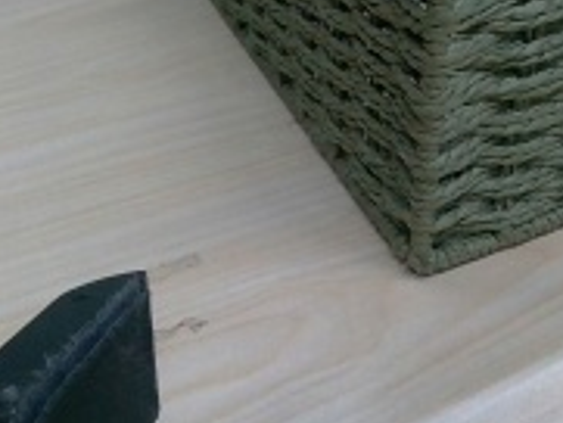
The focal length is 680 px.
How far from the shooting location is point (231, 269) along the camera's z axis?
224 millimetres

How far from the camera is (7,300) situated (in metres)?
0.224

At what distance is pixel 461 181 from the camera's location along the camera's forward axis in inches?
7.61

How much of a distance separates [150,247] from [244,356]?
58 mm

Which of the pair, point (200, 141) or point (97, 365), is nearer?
point (97, 365)

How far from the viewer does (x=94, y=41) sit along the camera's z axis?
34.5 centimetres

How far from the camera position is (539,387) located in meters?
0.178

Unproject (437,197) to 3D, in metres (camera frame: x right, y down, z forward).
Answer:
(0.045, -0.004, 0.193)

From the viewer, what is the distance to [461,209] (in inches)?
7.86

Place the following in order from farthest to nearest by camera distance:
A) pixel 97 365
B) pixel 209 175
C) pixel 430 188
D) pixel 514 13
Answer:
pixel 209 175
pixel 430 188
pixel 514 13
pixel 97 365

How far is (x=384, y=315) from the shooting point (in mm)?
204

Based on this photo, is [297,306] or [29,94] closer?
[297,306]

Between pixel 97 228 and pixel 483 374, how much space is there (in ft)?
0.464

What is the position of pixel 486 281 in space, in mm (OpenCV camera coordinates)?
(66, 22, 209)

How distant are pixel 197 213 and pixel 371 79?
0.271 ft

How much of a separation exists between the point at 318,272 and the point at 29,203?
0.373ft

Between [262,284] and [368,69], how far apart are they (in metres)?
0.075

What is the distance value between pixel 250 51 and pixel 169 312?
15.0cm

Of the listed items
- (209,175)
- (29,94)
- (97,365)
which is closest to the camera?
(97,365)

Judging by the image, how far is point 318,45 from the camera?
0.774ft

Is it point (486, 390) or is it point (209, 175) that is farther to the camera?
point (209, 175)

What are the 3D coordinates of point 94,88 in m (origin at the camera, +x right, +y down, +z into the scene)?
(-0.082, -0.054, 0.314)

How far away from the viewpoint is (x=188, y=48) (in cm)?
33.3
